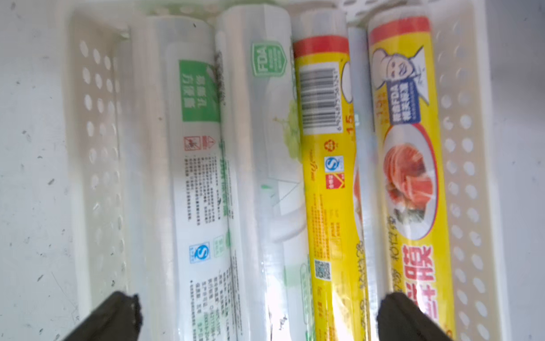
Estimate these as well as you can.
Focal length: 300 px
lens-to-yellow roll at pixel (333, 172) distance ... 19 centimetres
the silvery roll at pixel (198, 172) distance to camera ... 16 centimetres
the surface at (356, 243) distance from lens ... 20 centimetres
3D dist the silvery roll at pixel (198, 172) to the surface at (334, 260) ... 10 centimetres
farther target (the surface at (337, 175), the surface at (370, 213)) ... The surface at (370, 213)
